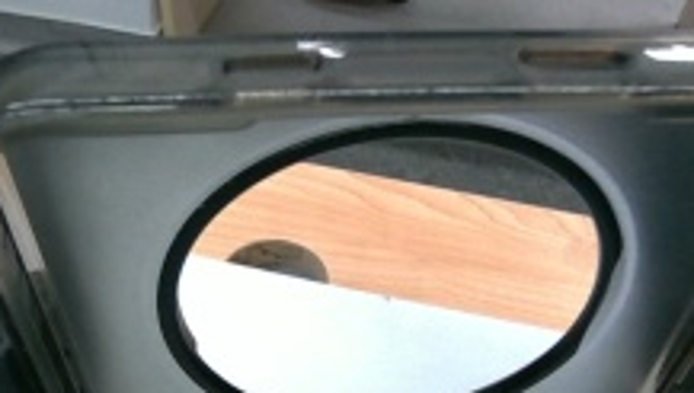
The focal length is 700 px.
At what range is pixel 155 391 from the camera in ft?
0.241

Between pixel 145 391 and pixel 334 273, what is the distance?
9.45 inches

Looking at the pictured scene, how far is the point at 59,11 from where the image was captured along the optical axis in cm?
148.3

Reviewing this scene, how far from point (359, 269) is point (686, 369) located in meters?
0.243

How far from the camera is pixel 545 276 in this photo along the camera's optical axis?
322 millimetres

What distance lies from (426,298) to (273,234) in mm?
80

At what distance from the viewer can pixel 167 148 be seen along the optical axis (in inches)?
2.20

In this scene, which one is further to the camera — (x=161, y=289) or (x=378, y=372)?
(x=378, y=372)

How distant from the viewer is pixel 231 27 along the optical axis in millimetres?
1695

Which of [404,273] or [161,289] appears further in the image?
[404,273]

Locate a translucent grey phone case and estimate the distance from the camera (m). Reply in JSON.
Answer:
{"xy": [350, 263], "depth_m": 0.319}

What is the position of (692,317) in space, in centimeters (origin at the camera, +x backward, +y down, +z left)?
(-7.2, 1.3, -3.6)

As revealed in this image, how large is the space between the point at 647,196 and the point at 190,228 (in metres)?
0.040

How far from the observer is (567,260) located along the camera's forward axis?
333 mm

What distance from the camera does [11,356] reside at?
0.071 meters

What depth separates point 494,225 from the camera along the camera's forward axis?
13.82 inches

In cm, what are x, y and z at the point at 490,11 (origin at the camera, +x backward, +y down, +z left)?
(-183.4, -47.2, -36.7)

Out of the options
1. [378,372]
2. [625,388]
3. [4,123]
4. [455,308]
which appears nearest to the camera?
[4,123]
